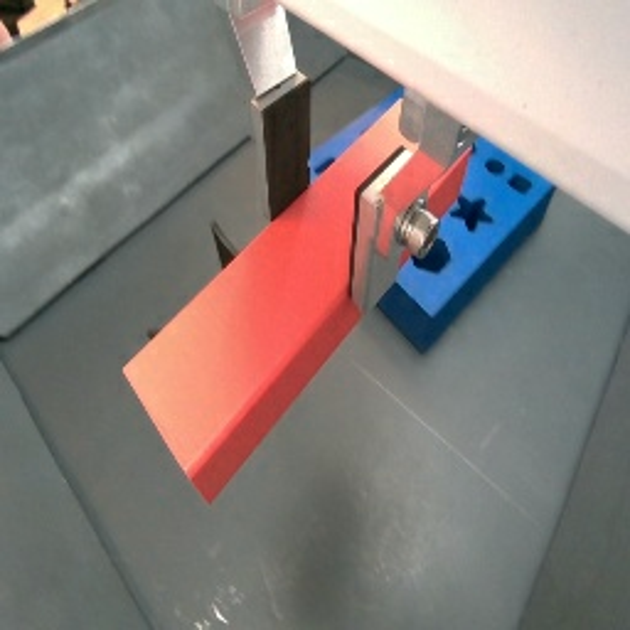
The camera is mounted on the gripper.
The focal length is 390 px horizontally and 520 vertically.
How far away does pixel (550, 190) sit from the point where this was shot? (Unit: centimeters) 43
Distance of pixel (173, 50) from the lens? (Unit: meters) 0.55
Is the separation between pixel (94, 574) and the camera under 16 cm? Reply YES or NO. NO
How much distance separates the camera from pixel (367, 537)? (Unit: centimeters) 32
